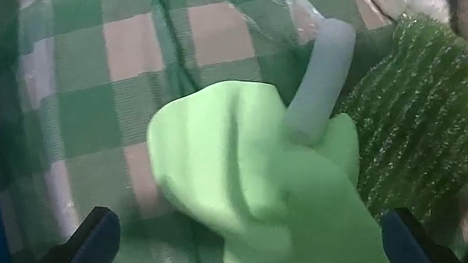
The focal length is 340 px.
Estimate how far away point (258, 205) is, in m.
0.137
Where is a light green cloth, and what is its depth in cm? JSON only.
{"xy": [285, 227], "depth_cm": 14.0}
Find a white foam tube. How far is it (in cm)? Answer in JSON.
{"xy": [320, 90], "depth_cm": 16.0}
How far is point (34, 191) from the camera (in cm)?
14.3
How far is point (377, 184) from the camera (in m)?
0.149
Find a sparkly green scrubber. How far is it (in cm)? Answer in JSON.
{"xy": [427, 123], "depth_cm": 14.3}
